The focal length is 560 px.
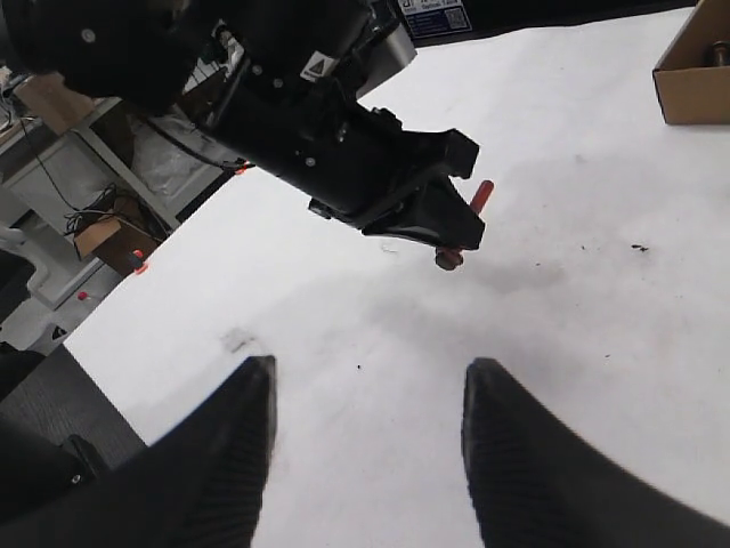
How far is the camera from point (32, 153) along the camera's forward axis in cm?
237.3

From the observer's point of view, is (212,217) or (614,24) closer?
(614,24)

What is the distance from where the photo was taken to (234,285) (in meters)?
0.589

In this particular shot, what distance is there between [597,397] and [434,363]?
0.109m

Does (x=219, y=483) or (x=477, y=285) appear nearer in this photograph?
(x=219, y=483)

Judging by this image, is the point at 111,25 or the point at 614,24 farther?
the point at 614,24

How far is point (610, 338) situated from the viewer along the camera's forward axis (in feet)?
1.077

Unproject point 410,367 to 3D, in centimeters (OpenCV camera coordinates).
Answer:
(2.6, 8.2, 39.0)

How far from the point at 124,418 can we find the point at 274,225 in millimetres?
247

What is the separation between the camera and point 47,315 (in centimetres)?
248.1

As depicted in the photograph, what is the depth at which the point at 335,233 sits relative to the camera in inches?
22.11

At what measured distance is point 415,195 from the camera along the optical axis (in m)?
0.318

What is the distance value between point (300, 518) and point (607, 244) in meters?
0.266

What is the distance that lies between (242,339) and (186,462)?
1.490ft

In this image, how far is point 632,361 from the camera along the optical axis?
31.3cm

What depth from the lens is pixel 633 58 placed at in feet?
1.678

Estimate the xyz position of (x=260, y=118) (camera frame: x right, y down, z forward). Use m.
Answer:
(-0.056, -0.066, 0.282)

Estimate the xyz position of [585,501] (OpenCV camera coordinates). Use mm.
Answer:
(25, 29, 66)

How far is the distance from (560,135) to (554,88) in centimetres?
7.8

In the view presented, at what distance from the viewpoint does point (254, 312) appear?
53.6 cm

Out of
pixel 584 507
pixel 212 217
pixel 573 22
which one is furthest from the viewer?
pixel 212 217

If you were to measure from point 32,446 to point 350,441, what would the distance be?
276 mm

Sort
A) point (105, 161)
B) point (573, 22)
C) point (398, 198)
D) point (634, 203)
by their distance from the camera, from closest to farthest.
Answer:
point (398, 198), point (634, 203), point (573, 22), point (105, 161)
